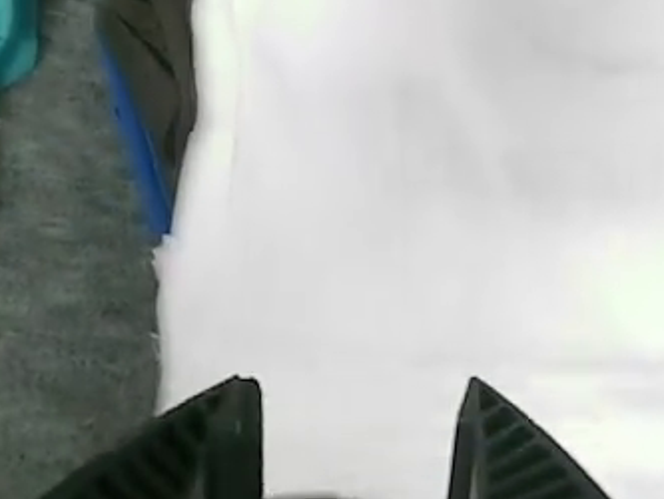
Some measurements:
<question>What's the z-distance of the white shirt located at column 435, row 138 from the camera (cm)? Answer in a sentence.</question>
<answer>The range from the camera to the white shirt located at column 435, row 138 is 22.5 centimetres.</answer>
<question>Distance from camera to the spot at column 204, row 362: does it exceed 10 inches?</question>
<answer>no</answer>
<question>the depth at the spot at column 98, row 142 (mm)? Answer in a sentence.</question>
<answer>From the viewpoint of this photo, the spot at column 98, row 142 is 268 millimetres away.</answer>
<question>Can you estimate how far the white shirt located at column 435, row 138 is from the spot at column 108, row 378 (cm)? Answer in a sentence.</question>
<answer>The spot at column 108, row 378 and the white shirt located at column 435, row 138 are 12.6 centimetres apart.</answer>
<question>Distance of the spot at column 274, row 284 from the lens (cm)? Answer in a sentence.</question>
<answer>The camera is separated from the spot at column 274, row 284 by 20.7 centimetres.</answer>
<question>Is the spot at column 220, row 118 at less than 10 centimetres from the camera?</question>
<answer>no</answer>
